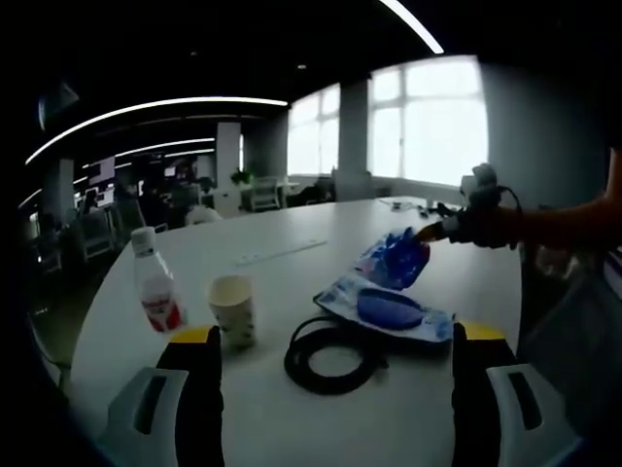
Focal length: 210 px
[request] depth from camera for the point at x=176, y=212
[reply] 1.90 m
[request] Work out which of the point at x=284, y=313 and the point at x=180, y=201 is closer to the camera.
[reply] the point at x=284, y=313
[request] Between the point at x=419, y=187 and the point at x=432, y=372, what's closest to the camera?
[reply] the point at x=432, y=372
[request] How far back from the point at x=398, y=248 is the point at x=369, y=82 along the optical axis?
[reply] 2.12 m
